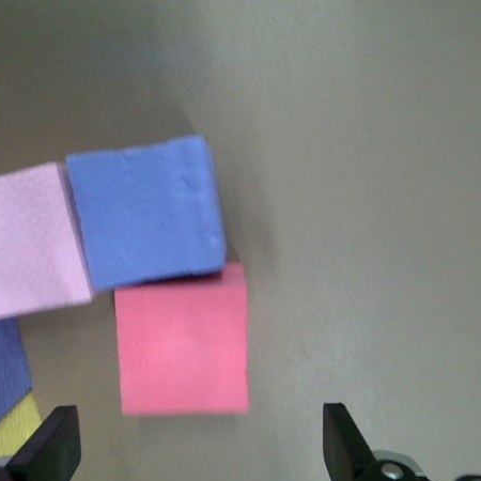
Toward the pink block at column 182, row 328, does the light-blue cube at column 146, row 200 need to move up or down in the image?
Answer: Down
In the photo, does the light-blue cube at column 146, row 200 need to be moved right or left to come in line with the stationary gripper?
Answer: Right
